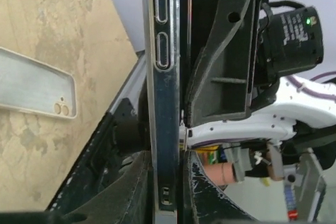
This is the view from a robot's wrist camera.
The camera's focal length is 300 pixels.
What's the z-distance of the metal-rimmed phone located at [164, 74] from the camera?
(1) 10.3 centimeters
(2) 29.2 centimeters
(3) 17.3 centimeters
(1)
